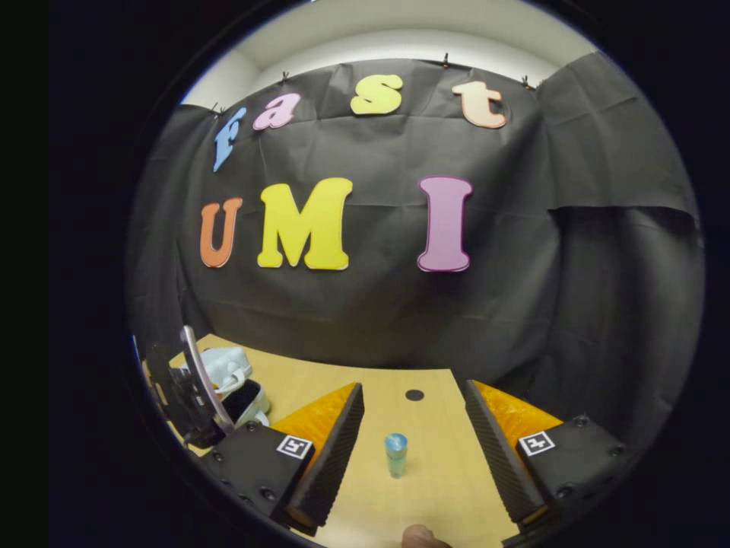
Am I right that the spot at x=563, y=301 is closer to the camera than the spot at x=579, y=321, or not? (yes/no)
no

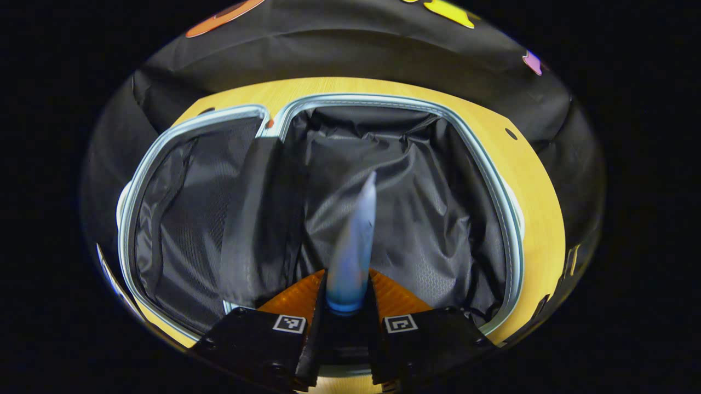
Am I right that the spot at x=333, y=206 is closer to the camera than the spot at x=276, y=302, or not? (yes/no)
no

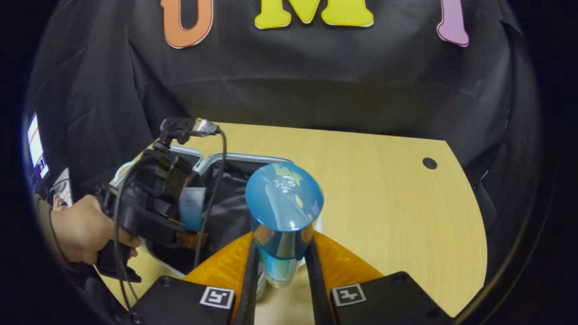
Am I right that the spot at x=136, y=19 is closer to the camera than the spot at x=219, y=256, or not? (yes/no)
no

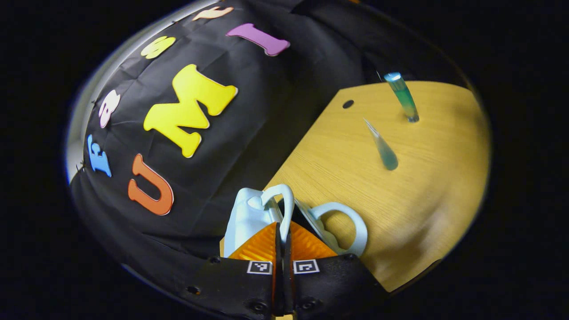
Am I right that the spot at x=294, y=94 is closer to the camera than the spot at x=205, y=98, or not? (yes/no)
no

